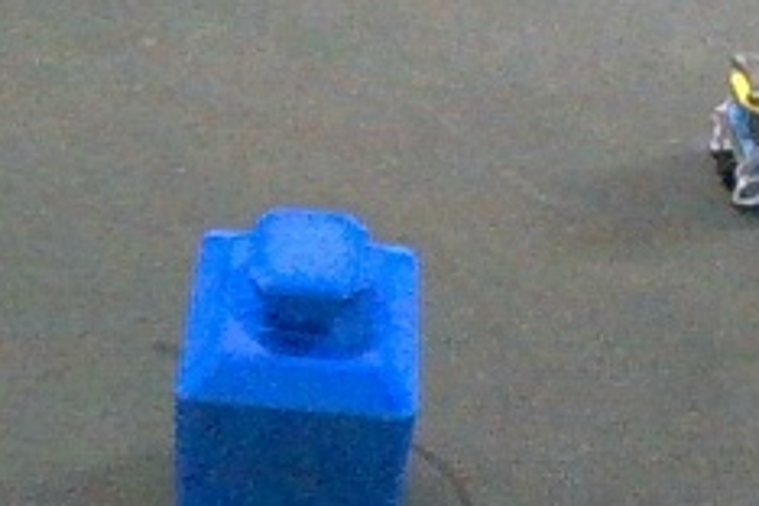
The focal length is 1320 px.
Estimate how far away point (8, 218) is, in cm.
37.6
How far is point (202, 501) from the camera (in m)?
0.265
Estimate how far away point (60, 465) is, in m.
0.313
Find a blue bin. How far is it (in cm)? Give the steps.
Position in the image: (300, 355)
Opposite edges: (175, 399), (415, 413)
Size in pixels = √((415 - 175)² + (413 - 399)²) = 240 px
Physical size ≈ 4.5 cm
Distance from the camera = focal length × physical size / size in pixels = 1320 × 4.5 / 240 = 24.8 cm
